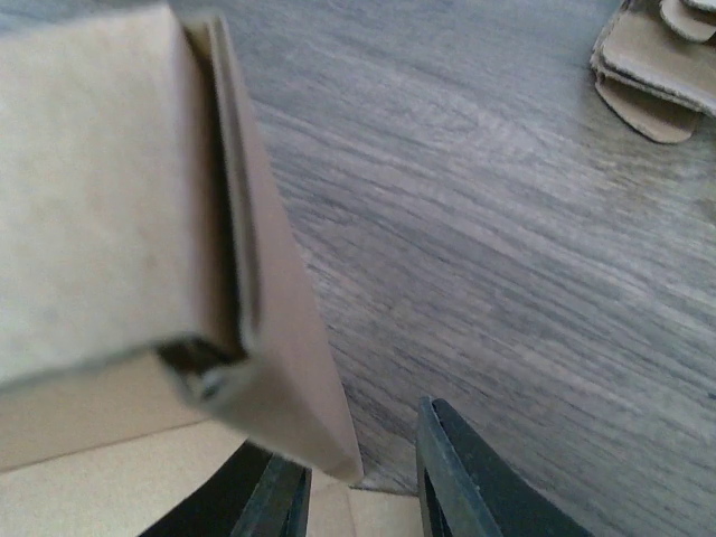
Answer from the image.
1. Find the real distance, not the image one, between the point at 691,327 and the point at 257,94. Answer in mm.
220mm
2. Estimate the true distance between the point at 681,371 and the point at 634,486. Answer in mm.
43mm
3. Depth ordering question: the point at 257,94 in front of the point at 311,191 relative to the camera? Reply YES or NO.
NO
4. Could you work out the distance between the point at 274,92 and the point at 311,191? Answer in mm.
73mm
